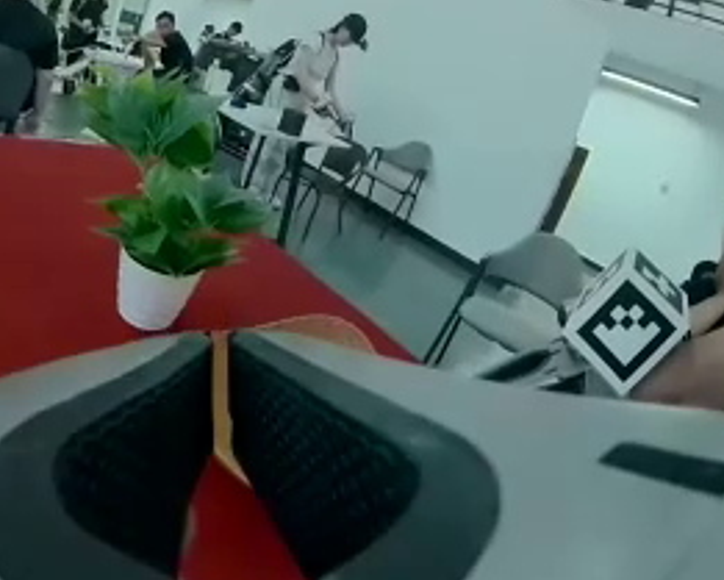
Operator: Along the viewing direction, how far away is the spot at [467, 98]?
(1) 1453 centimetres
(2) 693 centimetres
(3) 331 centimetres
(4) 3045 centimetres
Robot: 3
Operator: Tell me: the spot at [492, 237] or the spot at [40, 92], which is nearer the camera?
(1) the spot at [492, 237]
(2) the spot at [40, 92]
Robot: 2
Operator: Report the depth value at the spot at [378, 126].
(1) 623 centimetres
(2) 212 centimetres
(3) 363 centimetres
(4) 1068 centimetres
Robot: 3
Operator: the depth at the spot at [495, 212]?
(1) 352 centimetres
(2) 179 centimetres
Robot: 1
